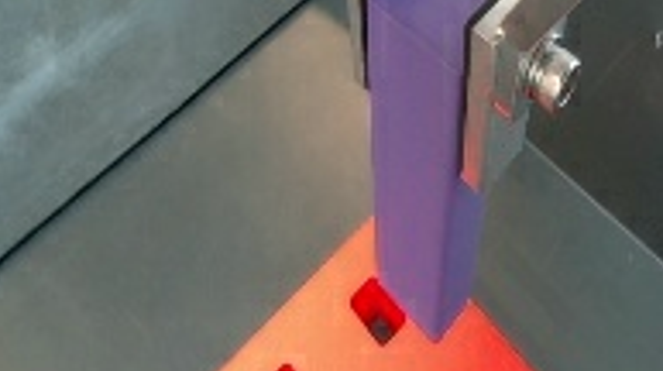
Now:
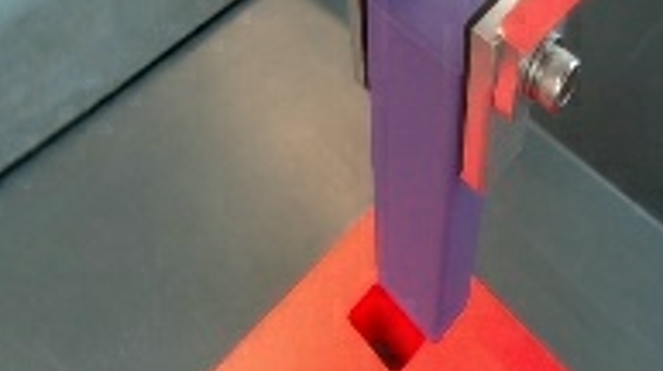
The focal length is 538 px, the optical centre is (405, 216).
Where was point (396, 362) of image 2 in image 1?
[391, 335]
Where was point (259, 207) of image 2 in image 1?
[289, 207]
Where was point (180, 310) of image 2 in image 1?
[228, 289]
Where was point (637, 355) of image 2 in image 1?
[588, 337]
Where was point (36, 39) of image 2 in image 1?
[118, 71]
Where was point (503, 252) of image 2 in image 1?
[484, 247]
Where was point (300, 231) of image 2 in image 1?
[321, 227]
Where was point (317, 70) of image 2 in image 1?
[339, 87]
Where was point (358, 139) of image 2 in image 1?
[371, 148]
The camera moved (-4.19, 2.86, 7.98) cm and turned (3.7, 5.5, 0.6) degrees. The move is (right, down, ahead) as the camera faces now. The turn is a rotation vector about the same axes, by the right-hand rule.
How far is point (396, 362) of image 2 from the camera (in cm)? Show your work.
Same point in image 1: (391, 335)
Lens distortion: small, but non-square pixels can throw off triangulation
Depth by eye: about 30.8 cm
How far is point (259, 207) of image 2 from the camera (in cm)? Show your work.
Same point in image 1: (289, 207)
Lens distortion: small
Without the rotation = (289, 207) rotated by (-3.7, -5.5, -0.6) degrees = (234, 244)
Shift in y = 244 - 207 = 37 px
Pixels from centre = 244 - 216 = 28 px
Depth = (focal length * move down - pixels from centre * move ahead) / shift = (538 * 2.86 - 28 * 7.98) / 37 = (1538.68 - 223.44) / 37 = 1315.24 / 37 = 35.5 cm
